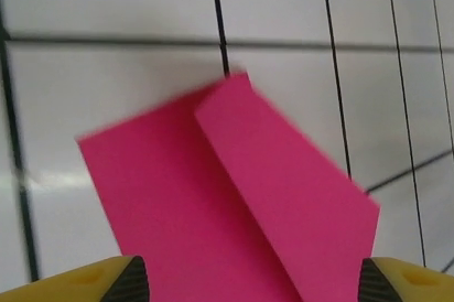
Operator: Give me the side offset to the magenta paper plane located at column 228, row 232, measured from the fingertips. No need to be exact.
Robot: left by 1 cm
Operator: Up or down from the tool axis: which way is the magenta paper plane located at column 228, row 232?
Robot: down
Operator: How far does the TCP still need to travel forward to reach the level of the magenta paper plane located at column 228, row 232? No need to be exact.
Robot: 9 cm
